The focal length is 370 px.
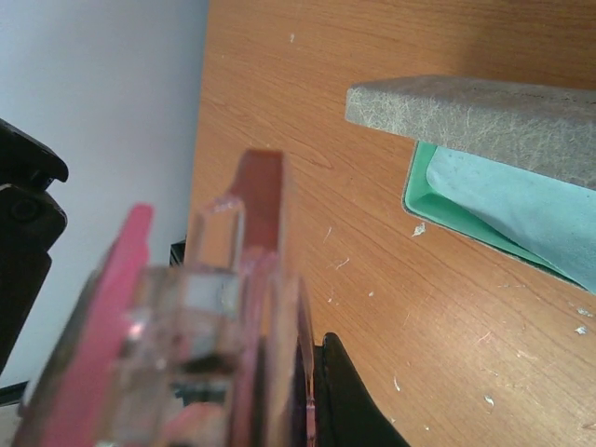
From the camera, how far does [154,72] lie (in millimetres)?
564

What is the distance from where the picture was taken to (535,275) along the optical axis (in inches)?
7.34

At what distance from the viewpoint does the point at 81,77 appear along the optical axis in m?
0.520

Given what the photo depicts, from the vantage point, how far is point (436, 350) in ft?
0.790

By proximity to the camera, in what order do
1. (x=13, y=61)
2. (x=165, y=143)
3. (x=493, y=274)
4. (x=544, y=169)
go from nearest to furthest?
(x=544, y=169) < (x=493, y=274) < (x=13, y=61) < (x=165, y=143)

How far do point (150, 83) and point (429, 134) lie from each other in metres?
0.549

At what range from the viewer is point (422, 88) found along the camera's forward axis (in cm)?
15.1

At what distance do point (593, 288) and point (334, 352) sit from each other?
13.8 cm

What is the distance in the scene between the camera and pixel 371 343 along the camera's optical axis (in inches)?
11.46

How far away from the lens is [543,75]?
0.175m

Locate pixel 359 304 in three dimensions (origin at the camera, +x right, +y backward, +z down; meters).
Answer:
(0.051, -0.298, 0.067)

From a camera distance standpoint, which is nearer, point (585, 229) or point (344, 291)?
point (585, 229)

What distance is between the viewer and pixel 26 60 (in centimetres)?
48.0

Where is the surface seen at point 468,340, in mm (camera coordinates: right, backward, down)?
(104, -221, 72)

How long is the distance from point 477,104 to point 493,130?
1.1 cm

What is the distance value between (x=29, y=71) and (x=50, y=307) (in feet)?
1.359

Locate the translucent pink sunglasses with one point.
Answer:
(233,308)

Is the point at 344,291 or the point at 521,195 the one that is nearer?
the point at 521,195
